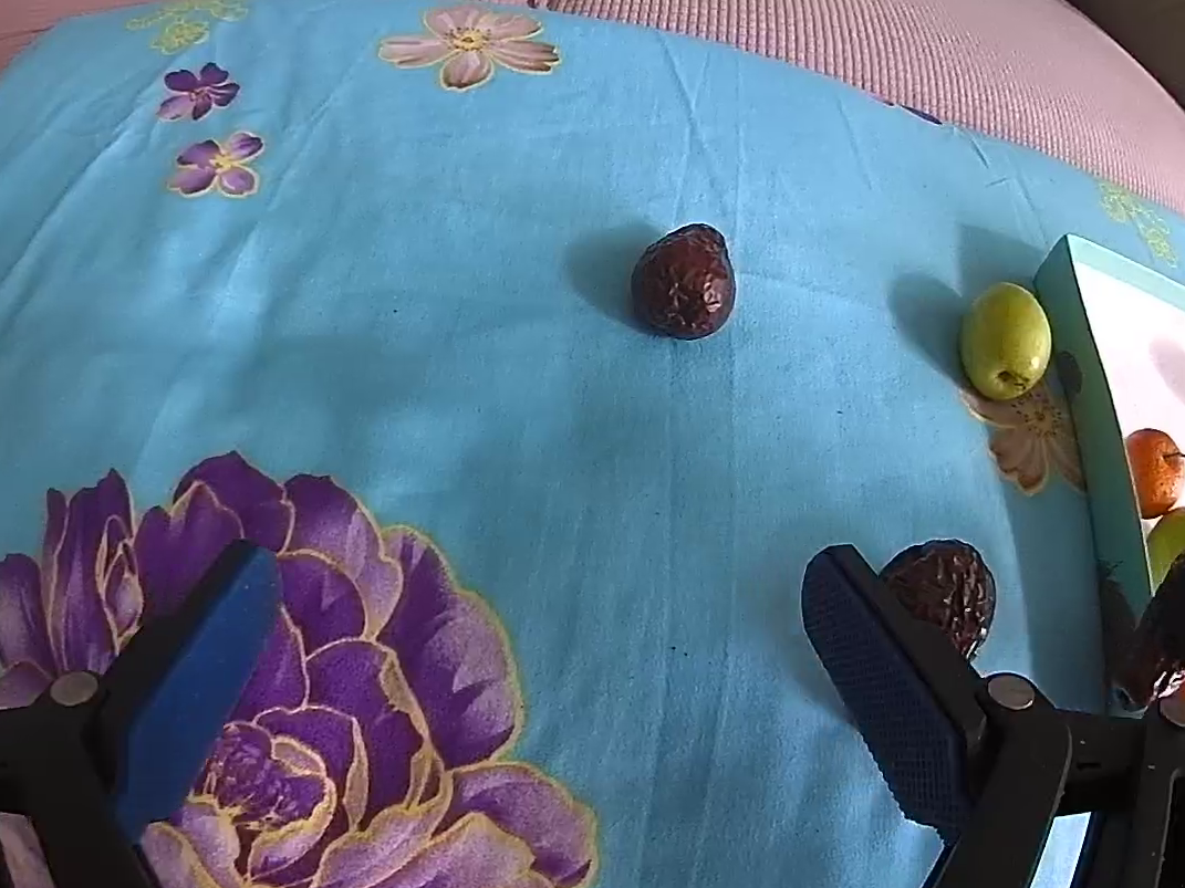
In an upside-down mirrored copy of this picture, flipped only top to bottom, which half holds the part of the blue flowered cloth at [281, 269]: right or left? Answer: left
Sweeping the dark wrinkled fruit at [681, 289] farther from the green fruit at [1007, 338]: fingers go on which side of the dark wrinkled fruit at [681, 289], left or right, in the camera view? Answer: right
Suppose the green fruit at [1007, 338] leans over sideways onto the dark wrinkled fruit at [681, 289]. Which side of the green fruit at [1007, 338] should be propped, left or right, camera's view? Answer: left
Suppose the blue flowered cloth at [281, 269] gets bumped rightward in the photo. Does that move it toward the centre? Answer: yes
